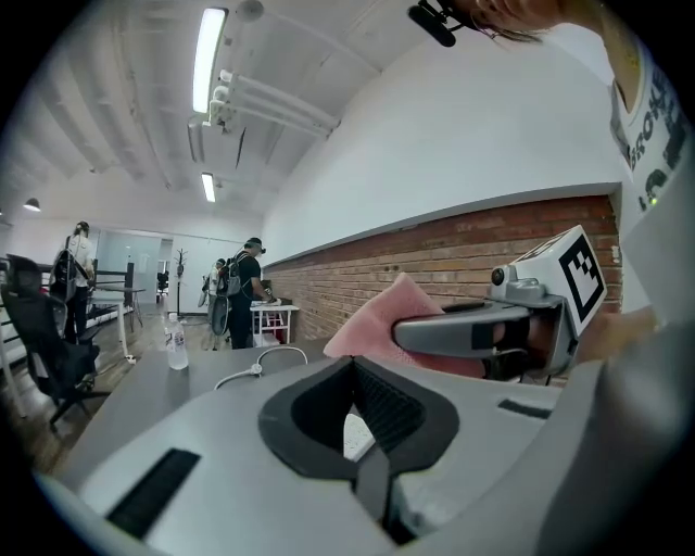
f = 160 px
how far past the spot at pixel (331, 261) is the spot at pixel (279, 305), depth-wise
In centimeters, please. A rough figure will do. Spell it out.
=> fifty-nine centimetres
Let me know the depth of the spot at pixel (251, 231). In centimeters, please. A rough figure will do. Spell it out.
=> four hundred thirty-seven centimetres
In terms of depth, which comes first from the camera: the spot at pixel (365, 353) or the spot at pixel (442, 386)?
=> the spot at pixel (442, 386)
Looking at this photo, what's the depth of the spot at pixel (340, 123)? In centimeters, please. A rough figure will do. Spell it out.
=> one hundred forty-one centimetres
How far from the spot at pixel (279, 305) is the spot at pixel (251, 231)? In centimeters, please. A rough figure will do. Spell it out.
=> three hundred forty-one centimetres
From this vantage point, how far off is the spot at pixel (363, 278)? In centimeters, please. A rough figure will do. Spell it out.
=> one hundred nineteen centimetres
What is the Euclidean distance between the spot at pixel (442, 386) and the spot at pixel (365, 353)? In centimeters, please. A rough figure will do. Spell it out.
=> eight centimetres
